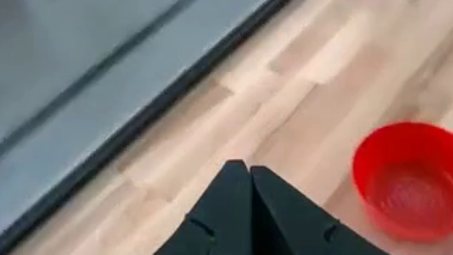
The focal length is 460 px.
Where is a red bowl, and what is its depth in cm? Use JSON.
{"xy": [419, 169], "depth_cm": 46.9}
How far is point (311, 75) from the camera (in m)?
0.582
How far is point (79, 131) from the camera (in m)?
1.778
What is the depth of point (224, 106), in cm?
57.6
